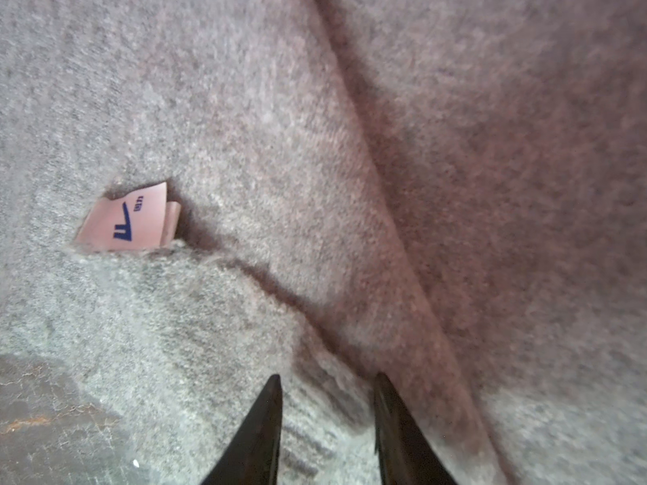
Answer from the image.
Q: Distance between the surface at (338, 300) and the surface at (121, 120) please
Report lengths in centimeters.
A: Around 12.4 centimeters.
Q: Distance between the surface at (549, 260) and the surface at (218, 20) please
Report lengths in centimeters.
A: Around 14.9 centimeters.
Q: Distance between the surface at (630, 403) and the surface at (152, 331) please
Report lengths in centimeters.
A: Around 19.3 centimeters.
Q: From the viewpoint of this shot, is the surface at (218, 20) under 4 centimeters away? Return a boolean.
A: False
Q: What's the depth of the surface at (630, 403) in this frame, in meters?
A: The camera is 0.097 meters from the surface at (630, 403).
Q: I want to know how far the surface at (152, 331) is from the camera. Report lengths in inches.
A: The camera is 5.1 inches from the surface at (152, 331).
